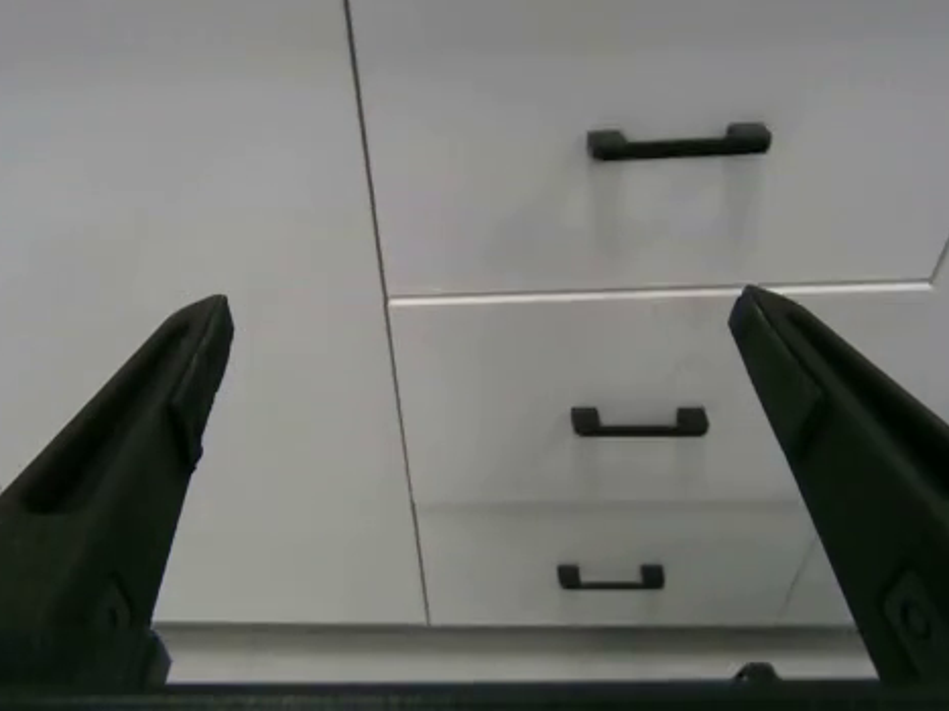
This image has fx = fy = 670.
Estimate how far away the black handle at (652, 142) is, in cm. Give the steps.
Physical size ≈ 10.1 cm
Edge pixels: (588, 146), (770, 137)
Size in pixels = √((770 - 588)² + (146 - 137)²) = 182 px
Distance from the camera = focal length · physical size / size in pixels = 670 · 10.1 / 182 = 37.2 cm
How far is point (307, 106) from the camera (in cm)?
38.3
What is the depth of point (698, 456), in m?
0.534
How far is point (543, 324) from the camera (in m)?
0.464
